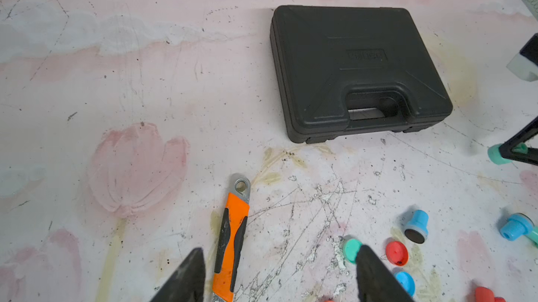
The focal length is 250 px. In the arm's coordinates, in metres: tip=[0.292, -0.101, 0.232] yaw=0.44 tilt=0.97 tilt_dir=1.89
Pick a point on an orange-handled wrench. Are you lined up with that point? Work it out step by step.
Orange-handled wrench: at (230, 250)
Going straight down, the gripper lands at: (248, 262)
Offset right in the image: about -0.022 m
Offset up in the image: about 0.010 m
Image right, in the arm's axes = (cos(yaw), sin(yaw)) = (cos(0.44), sin(0.44)) = (0.905, 0.426)
Image up, in the arm's axes = (-sin(yaw), cos(yaw)) = (-0.426, 0.905)
Move = offset right * image right + offset up * image up = -0.022 * (0.905, 0.426) + 0.010 * (-0.426, 0.905) = (-0.024, 0.000) m
Target = tip + move = (0.292, -0.101) + (-0.024, 0.000) = (0.268, -0.101) m
Distance to move = sqrt((-0.024)^2 + 0.000^2) = 0.024 m
Lined up (within 0.02 m)? 0.024 >= 0.02, so no
